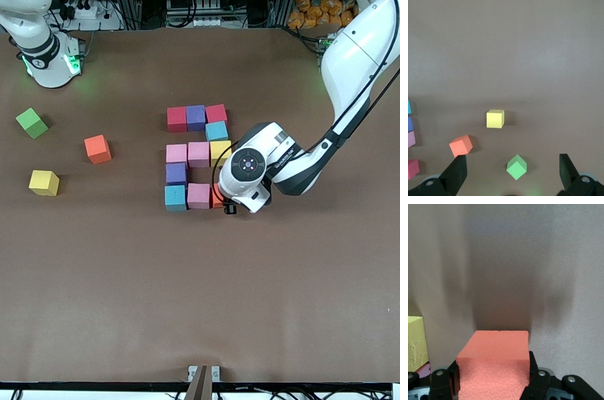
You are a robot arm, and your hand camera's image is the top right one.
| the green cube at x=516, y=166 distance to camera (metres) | 0.642 |
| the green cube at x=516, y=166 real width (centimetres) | 8.2 |
